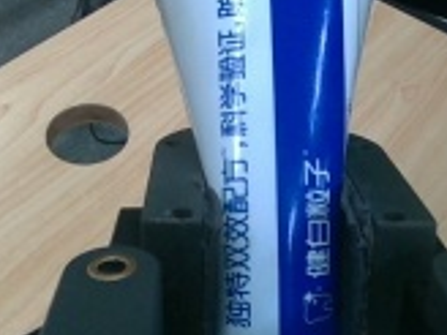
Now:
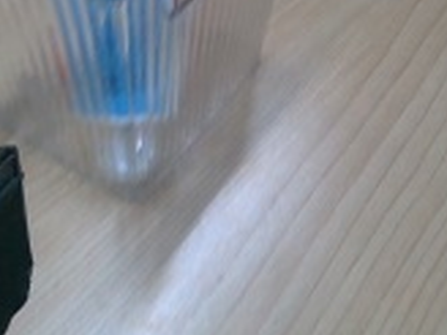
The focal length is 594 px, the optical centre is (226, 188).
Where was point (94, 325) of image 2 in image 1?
out of view
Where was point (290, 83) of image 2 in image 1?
out of view
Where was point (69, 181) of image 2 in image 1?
out of view
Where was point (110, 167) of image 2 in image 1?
out of view
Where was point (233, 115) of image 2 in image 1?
out of view
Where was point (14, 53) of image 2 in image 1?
out of view
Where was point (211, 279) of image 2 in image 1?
out of view
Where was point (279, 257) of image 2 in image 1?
out of view
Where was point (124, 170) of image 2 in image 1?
out of view
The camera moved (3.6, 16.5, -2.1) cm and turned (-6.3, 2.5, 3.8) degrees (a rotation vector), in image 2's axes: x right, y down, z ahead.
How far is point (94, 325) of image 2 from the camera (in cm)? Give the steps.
Match in image 1: out of view, so can't triangulate
Depth ≈ 20.4 cm
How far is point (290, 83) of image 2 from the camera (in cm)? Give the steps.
Match in image 1: out of view, so can't triangulate
Depth ≈ 26.8 cm
